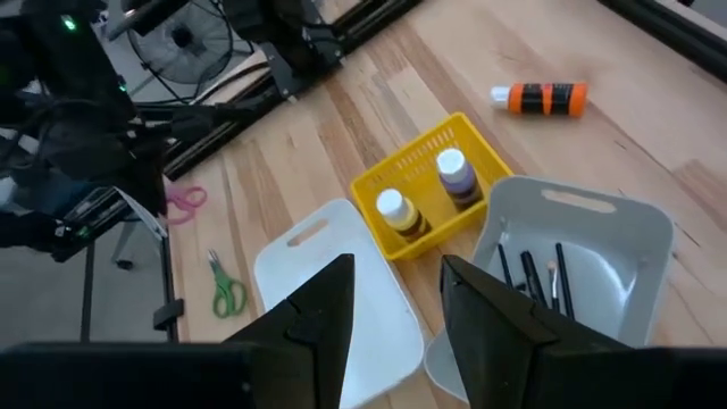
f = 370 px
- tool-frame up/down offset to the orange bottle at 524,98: Up: 2.4 cm
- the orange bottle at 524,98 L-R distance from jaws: Right: 17.1 cm
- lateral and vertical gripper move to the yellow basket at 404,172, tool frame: Right: 3.9 cm / down: 6.4 cm
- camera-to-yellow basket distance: 45.3 cm
